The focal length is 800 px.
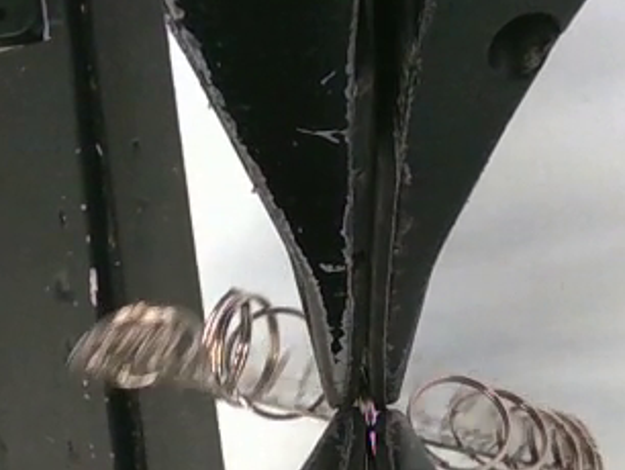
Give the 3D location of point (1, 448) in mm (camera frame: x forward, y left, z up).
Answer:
(317, 123, -85)

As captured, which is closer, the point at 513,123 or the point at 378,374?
the point at 378,374

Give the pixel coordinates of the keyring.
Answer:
[501,434]

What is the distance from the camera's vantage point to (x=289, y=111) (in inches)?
3.69

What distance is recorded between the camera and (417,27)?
8.6cm

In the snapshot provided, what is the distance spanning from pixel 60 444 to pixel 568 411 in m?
0.203

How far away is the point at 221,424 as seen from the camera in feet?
1.042

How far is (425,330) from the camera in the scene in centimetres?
32.0

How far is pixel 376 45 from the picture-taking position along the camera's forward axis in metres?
0.095

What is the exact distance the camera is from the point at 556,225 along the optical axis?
326 mm

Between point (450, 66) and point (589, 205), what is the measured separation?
256 millimetres

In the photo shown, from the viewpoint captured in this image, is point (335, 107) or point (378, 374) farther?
point (378, 374)

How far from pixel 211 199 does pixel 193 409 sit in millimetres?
87

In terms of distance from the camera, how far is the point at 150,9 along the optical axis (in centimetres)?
36.3

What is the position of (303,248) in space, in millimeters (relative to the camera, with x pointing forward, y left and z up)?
(111, 1, -2)

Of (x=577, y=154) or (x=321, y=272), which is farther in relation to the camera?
(x=577, y=154)

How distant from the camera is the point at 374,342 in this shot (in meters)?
0.129
